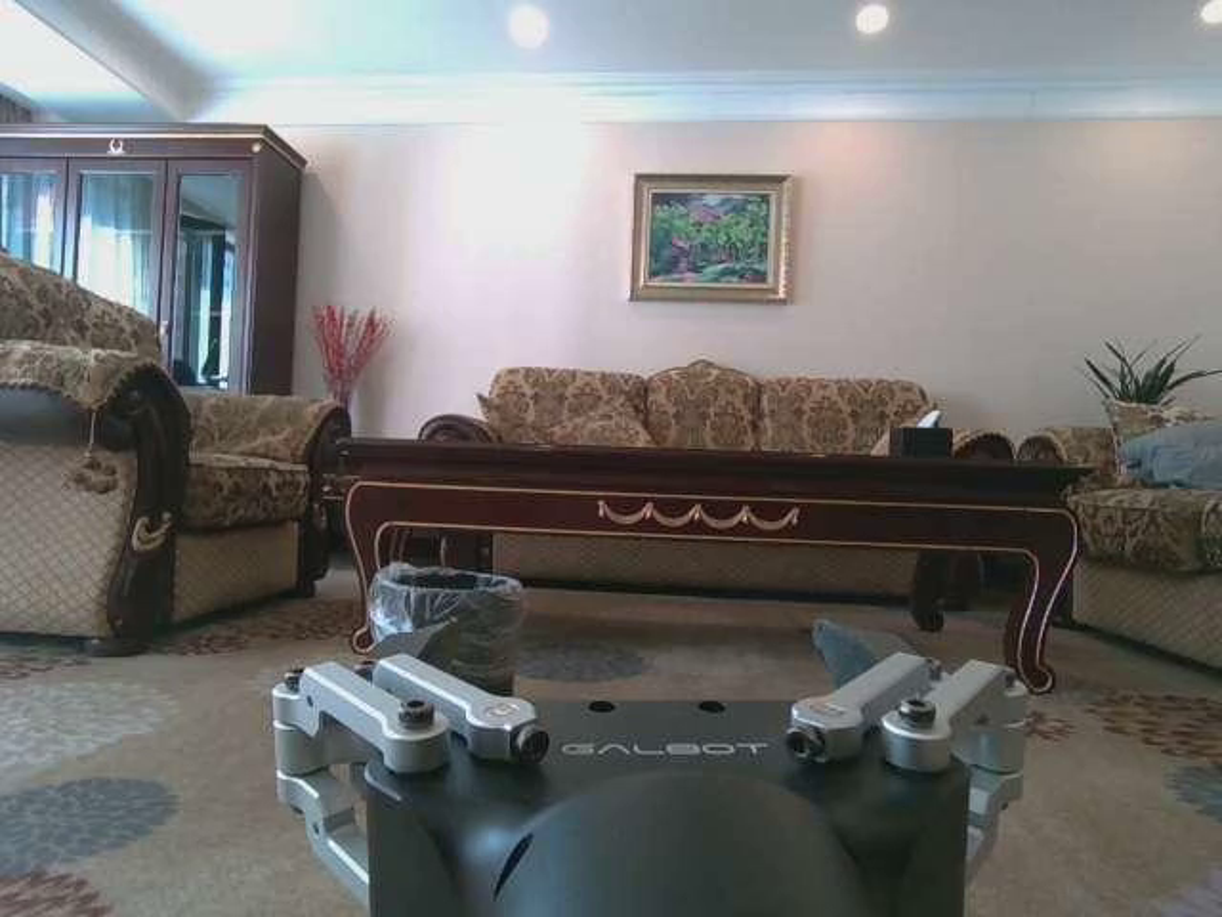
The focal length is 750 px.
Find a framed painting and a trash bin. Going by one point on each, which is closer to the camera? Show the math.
Framed painting: at (711, 234), depth ~ 379.7 cm
Trash bin: at (409, 597), depth ~ 109.9 cm
Depths: 109.9 < 379.7
Closer: trash bin
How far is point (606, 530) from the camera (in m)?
1.726
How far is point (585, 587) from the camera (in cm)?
291.7
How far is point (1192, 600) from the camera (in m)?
1.838
